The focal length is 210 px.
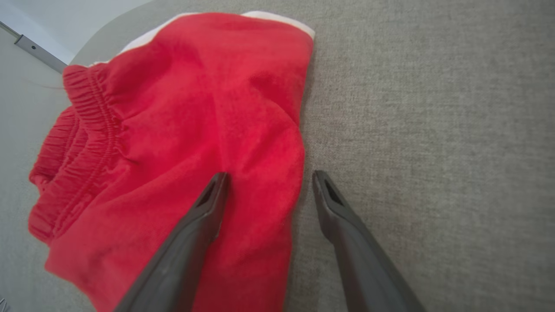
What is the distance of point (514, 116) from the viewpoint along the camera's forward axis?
0.078 metres

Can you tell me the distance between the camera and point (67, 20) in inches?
20.54

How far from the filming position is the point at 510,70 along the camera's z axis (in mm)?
85

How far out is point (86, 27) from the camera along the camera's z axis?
1.757 ft

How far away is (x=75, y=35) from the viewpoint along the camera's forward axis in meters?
0.562

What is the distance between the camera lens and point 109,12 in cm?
48.4

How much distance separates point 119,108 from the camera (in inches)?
5.49
